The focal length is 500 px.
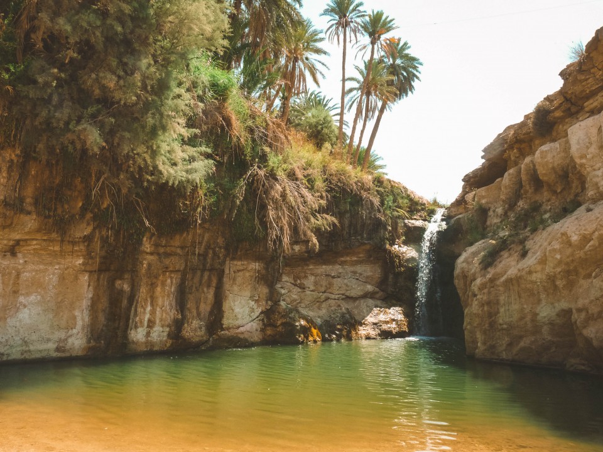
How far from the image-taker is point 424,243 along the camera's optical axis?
19891 mm

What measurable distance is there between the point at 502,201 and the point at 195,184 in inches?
386

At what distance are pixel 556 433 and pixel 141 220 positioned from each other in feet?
32.0

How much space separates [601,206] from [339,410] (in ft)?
24.1

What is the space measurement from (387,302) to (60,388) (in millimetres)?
12665

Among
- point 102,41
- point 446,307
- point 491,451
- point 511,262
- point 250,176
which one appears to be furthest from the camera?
point 446,307

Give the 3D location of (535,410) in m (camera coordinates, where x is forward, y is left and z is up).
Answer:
(7.32, -3.43, -2.71)

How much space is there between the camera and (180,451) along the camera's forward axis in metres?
4.99

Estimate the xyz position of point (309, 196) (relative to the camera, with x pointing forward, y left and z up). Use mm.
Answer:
(15984, -251, 935)

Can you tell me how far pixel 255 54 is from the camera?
16.9m

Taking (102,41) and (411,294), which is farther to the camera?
(411,294)

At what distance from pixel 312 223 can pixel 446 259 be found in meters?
6.15

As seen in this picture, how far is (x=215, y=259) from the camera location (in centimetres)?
1411

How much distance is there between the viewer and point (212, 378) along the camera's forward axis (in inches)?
356

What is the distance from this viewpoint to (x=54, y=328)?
10.9 metres

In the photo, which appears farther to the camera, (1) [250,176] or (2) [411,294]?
(2) [411,294]

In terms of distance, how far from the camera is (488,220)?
16.9m

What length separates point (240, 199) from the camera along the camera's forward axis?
46.6 ft

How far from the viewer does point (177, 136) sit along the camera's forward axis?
11.8m

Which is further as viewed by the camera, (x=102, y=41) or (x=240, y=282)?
(x=240, y=282)

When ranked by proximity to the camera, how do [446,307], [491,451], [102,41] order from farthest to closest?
[446,307] → [102,41] → [491,451]

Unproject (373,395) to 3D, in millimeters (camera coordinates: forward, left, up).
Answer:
(7922, -1142, -2687)

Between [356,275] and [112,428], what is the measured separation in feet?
42.7
